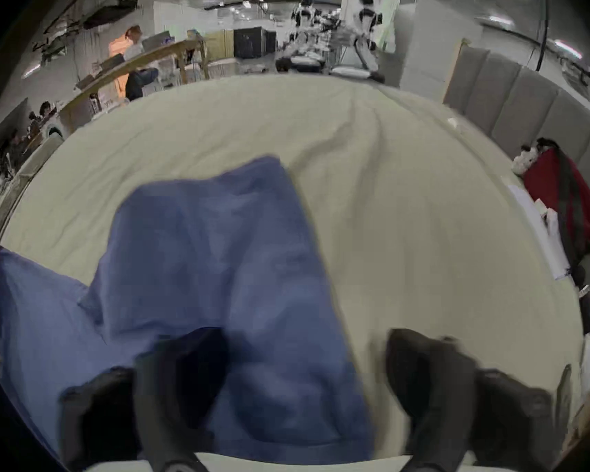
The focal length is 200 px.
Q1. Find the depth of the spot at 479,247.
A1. 0.134 metres

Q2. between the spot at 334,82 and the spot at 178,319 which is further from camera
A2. The spot at 334,82

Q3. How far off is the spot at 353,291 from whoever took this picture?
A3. 0.112 metres

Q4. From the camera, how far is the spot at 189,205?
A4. 0.145 metres

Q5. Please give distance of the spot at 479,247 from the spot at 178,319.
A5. 0.254 metres

